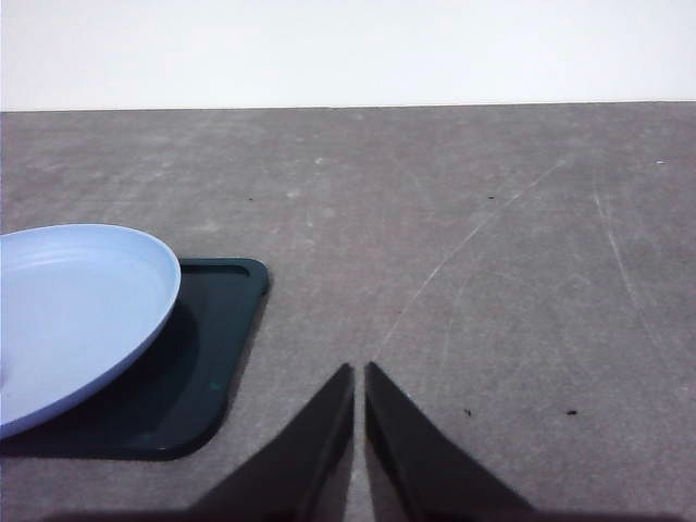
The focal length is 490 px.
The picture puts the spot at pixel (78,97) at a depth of 72 centimeters.
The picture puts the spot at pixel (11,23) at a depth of 66 centimeters.
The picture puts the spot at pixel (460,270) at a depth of 37 centimeters.
